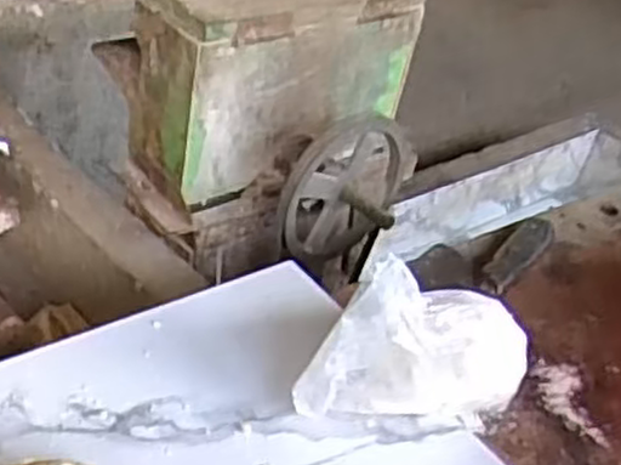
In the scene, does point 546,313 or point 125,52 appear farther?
point 125,52

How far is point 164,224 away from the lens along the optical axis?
1.09 meters

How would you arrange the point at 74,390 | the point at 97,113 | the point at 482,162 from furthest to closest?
the point at 482,162
the point at 97,113
the point at 74,390

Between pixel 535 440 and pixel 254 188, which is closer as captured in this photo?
pixel 535 440

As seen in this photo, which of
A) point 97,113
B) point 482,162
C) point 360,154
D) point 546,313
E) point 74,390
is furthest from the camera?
point 482,162

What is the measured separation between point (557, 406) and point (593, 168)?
198.3 cm

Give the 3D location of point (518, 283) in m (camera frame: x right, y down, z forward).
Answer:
(0.177, 0.043, 0.791)

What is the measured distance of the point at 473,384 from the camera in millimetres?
624

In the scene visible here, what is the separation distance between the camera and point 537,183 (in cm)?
243.6

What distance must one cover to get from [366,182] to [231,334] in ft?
1.80

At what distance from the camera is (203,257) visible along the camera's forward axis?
1106mm

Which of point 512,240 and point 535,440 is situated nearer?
point 535,440

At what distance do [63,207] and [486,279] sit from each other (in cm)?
58.0

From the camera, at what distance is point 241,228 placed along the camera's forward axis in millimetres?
1128

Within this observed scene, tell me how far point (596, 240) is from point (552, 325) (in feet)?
0.48

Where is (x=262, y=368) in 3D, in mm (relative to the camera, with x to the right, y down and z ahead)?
(-34, 97, 652)

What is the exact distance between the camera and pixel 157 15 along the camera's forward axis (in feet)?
3.33

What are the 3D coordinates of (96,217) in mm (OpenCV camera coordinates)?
(-262, -18, 1119)

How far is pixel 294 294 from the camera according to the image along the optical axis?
0.72m

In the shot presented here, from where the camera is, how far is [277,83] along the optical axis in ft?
3.53

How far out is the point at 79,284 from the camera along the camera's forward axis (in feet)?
3.76

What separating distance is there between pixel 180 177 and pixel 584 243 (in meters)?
0.45

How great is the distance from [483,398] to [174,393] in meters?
0.21
